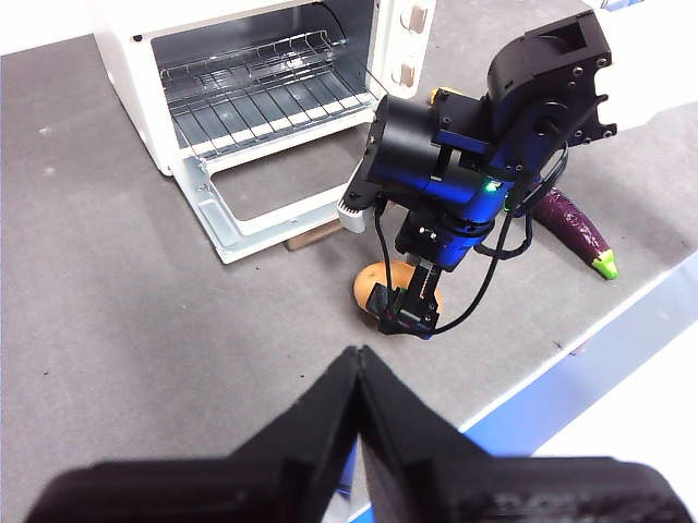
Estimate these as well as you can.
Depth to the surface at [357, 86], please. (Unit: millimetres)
679 millimetres.
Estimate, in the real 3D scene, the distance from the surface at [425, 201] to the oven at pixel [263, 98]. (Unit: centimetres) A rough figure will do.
37 centimetres.
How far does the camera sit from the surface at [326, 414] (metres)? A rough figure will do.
0.09 metres.
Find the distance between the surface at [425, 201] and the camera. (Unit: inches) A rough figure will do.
15 inches.
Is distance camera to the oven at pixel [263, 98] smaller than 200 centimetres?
Yes.
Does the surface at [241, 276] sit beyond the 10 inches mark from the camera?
Yes.
